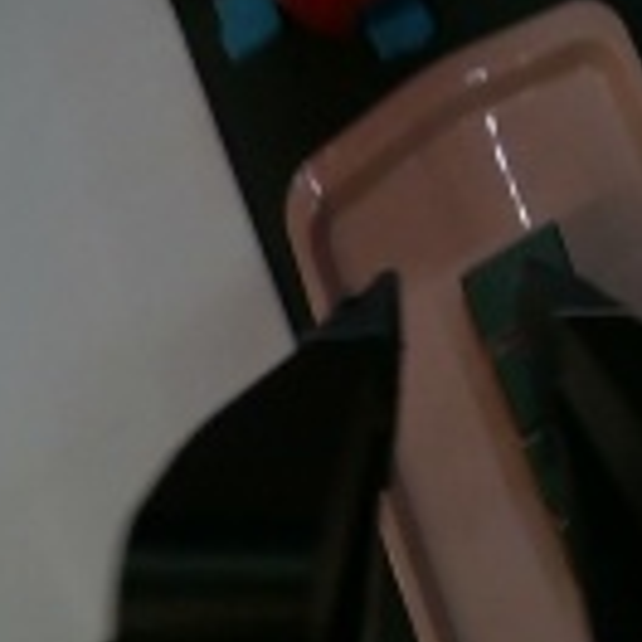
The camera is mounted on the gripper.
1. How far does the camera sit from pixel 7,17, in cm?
35.6 cm
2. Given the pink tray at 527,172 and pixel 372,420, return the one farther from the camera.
The pink tray at 527,172
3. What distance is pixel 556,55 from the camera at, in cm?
30.7 cm
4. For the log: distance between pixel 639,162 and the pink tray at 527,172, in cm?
4.7 cm
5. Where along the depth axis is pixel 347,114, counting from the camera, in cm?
32.5 cm
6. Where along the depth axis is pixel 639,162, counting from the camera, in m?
0.300 m
